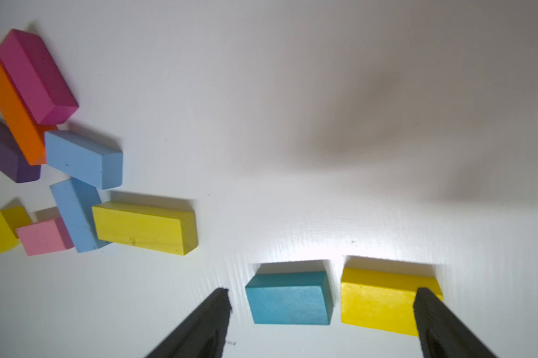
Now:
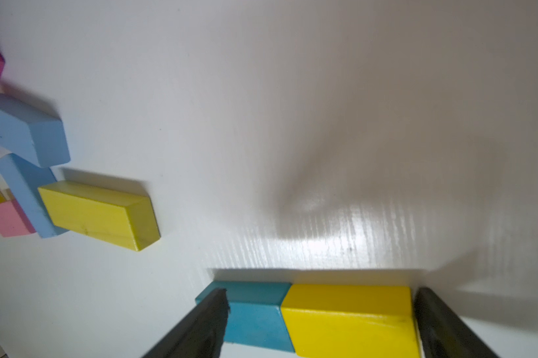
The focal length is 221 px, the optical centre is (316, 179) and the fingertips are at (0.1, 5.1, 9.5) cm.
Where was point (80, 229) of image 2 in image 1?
[127, 240]
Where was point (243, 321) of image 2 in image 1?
[280, 301]
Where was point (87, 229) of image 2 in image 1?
[135, 240]
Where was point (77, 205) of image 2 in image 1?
[130, 220]
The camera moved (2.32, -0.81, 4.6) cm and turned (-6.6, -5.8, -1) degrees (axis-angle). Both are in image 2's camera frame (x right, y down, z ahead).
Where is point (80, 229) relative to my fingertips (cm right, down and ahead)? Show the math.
In image 1: (127, 240)
Lens distortion: small
Without the rotation = (127, 240) rotated by (6.6, 5.8, 1) degrees = (166, 207)
Shift in x = 166 − 80 = 86 px
Pixels from centre = 166 − 316 = -150 px
Depth = (focal length × move right − pixels from centre × move ahead) / shift = (221 × 2.32 − (-150) × 4.6) / 86 = (512.72 − (-690)) / 86 = 1202.72 / 86 = 14.0 cm
Right of the camera ≈ -15.0 cm
Down from the camera ≈ 3.0 cm
Offset = (right, down, depth) − fingertips = (-15.0, 3.0, 14.0) − (0.1, 5.1, 9.5) = (-15.1, -2.1, 4.5) cm
Is that point where the fingertips would close? no
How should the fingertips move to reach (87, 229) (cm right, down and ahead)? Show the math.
In image 1: (135, 240)
Lens distortion: small
Without the rotation = (135, 240) rotated by (6.6, 5.8, 1) degrees = (172, 207)
Shift in x = 172 − 87 = 85 px
Pixels from centre = 172 − 316 = -144 px
Depth = (focal length × move right − pixels from centre × move ahead) / shift = (221 × 2.32 − (-144) × 4.6) / 85 = (512.72 − (-662.4)) / 85 = 1175.12 / 85 = 13.8 cm
Right of the camera ≈ -14.4 cm
Down from the camera ≈ 3.0 cm
Offset = (right, down, depth) − fingertips = (-14.4, 3.0, 13.8) − (0.1, 5.1, 9.5) = (-14.5, -2.1, 4.3) cm
Is that point where the fingertips would close? no
